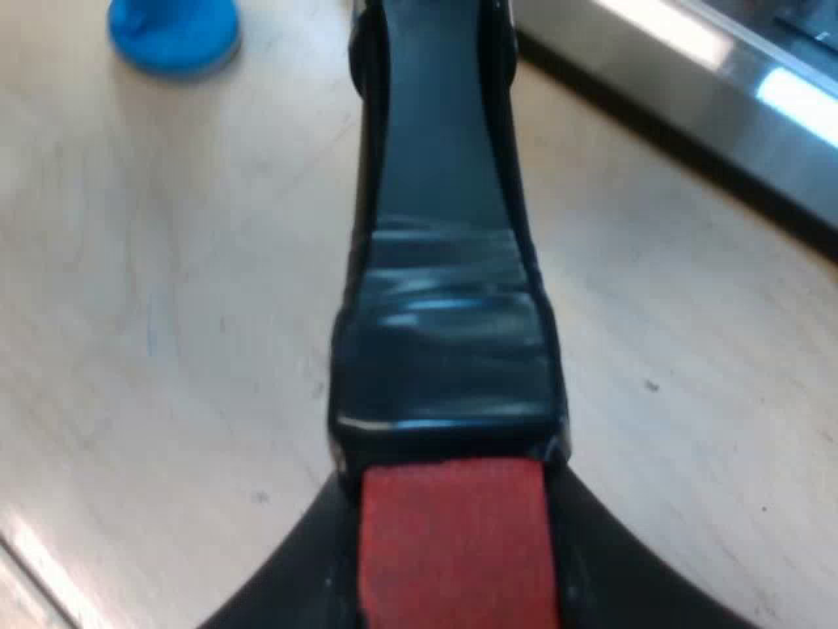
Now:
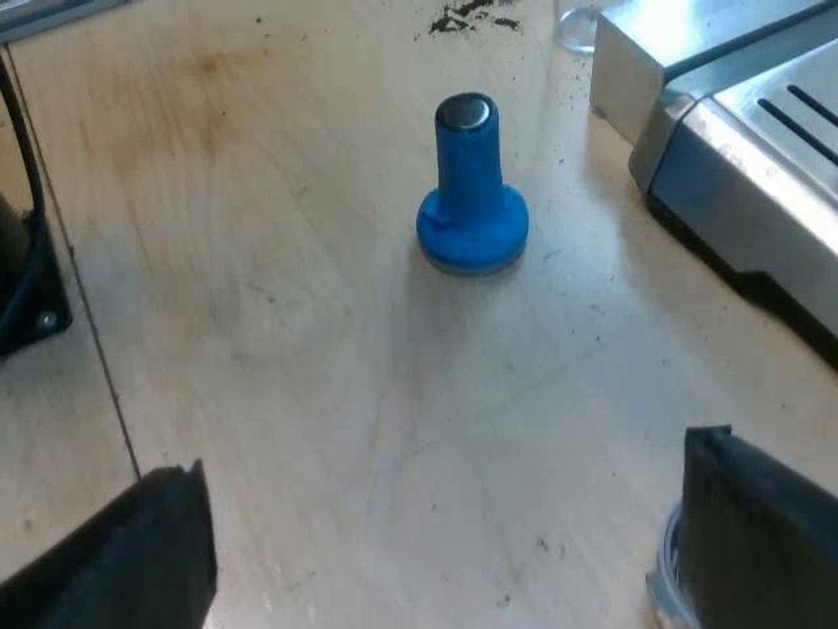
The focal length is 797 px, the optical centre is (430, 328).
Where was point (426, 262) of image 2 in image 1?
[133, 76]
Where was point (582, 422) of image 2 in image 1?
[348, 205]
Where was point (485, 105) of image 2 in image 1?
out of view
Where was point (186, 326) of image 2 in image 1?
out of view
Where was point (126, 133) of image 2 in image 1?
out of view
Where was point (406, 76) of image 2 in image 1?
out of view
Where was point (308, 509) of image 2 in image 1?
[80, 370]
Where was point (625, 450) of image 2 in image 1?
hidden
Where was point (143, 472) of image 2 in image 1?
out of view
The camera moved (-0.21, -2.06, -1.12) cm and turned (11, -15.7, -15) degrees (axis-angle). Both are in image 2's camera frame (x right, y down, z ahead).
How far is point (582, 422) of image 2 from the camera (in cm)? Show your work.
Match in image 1: (348, 205)
Lens distortion: small
Without the rotation = (348, 205) rotated by (-11, 15.7, 15) degrees = (581, 369)
Disparity in y = 369 − 422 = -53 px
Pixels from centre = 369 − 328 = 41 px
Depth = (focal length × move down − pixels from centre × move ahead) / disparity = (797 × (-2.06) − 41 × (-1.12)) / (-53) = (-1641.82 − (-45.92)) / (-53) = -1595.9 / (-53) = 30.1 cm
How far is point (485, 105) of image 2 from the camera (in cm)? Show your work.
Match in image 1: out of view, so can't triangulate
Estimated depth ≈ 31.3 cm
